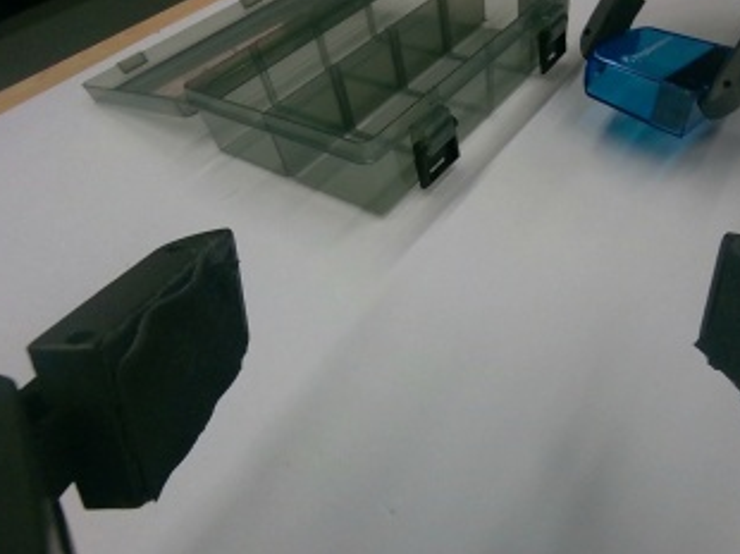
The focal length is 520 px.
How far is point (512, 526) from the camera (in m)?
0.148
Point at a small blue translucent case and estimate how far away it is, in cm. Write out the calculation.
Position in the image: (652, 68)
Endpoints: (594, 49), (705, 92)
Size in the image = √((705 - 594)² + (92 - 49)²) = 119 px
True size ≈ 5.6 cm
Distance = focal length × true size / size in the image = 520 × 5.6 / 119 = 24.5 cm
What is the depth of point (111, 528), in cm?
16.1
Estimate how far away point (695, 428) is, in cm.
16.1
